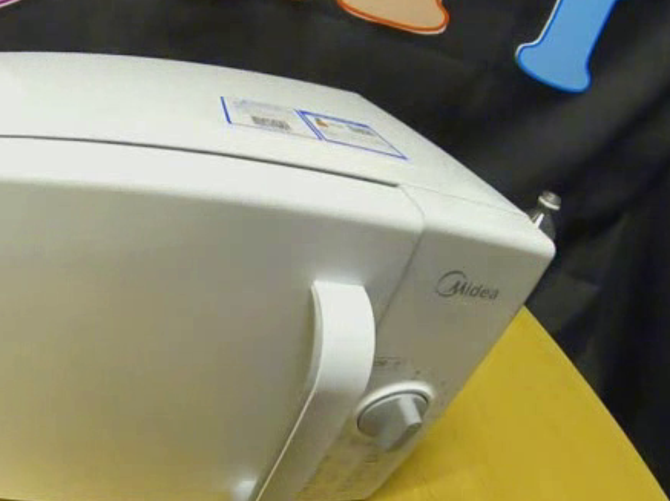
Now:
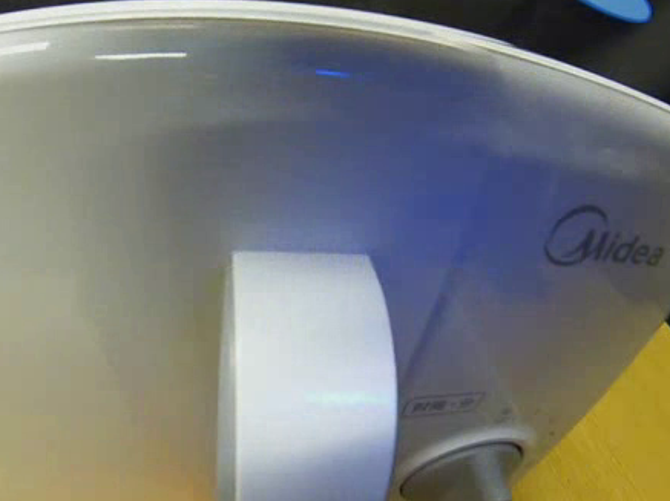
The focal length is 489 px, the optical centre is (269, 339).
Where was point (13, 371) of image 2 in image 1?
[182, 331]
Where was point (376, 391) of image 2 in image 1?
[362, 340]
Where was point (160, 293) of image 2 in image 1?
[273, 299]
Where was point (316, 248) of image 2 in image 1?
[340, 286]
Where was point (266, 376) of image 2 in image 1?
[325, 331]
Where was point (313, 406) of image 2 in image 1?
[341, 343]
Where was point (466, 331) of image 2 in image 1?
[395, 326]
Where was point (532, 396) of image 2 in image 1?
[429, 364]
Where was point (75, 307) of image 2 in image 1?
[234, 301]
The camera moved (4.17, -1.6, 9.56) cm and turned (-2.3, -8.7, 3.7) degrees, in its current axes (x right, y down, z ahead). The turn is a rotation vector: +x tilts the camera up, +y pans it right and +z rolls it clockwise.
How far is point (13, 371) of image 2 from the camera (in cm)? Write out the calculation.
Match in image 1: (182, 331)
Lens distortion: too large to triangulate
Depth ≈ 8.0 cm
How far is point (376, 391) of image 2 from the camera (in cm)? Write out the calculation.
Match in image 1: (362, 340)
Lens distortion: too large to triangulate
Depth ≈ 5.7 cm
